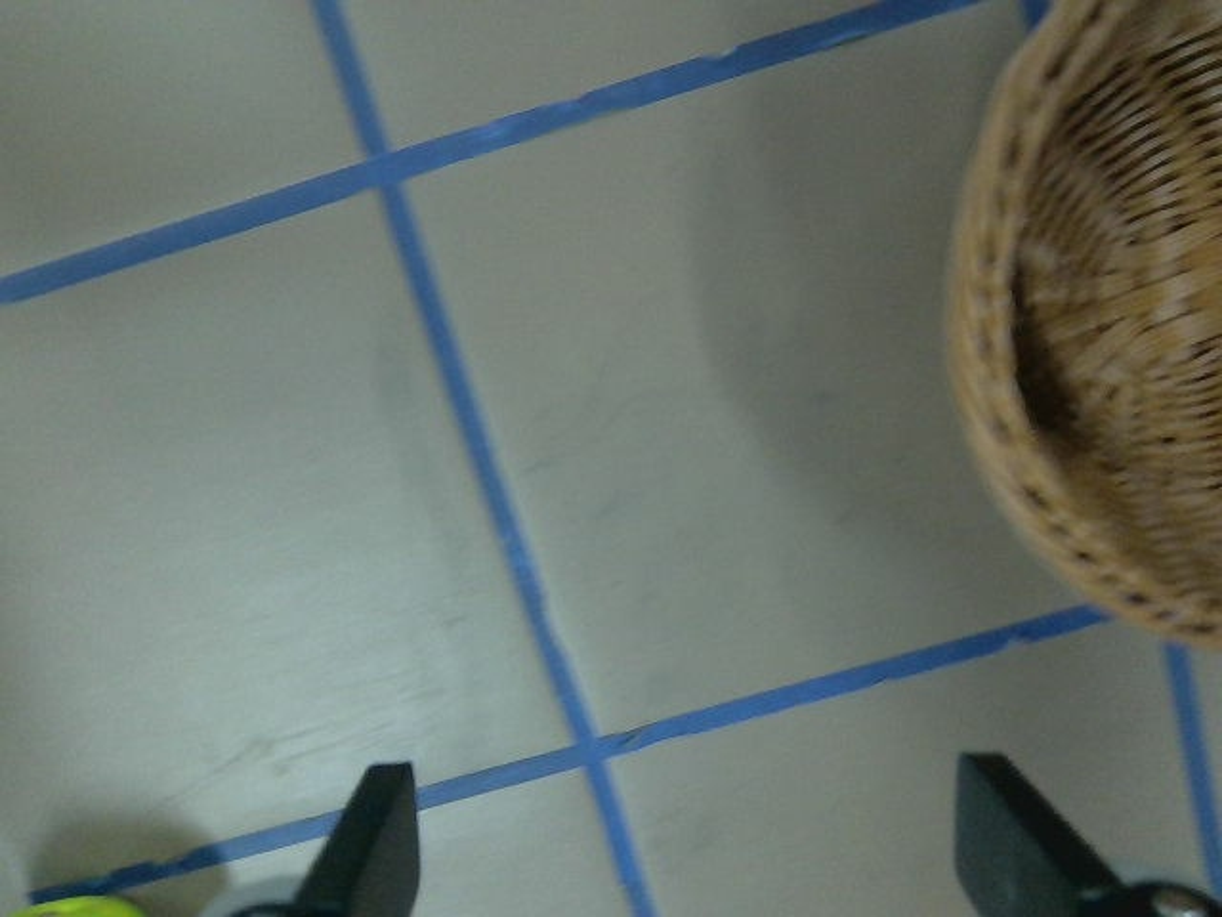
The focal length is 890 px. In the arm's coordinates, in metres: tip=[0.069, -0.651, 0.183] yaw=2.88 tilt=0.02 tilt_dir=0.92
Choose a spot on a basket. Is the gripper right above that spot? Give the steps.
Basket: at (1089, 234)
Going straight down, the gripper lands at: (650, 549)
Error right in the image ≈ 0.152 m
Error up in the image ≈ 0.112 m
Image right, in the arm's axes = (cos(yaw), sin(yaw)) = (cos(2.88), sin(2.88)) = (-0.966, 0.259)
Image up, in the arm's axes = (-sin(yaw), cos(yaw)) = (-0.259, -0.966)
Move = error right × image right + error up × image up = 0.152 × (-0.966, 0.259) + 0.112 × (-0.259, -0.966) = (-0.176, -0.069) m
Goal = tip + move = (0.069, -0.651) + (-0.176, -0.069) = (-0.107, -0.720) m
Distance to move = √((-0.176)² + (-0.069)²) = 0.189 m
Lined up (within 0.02 m)? 0.189 ≥ 0.02, so no
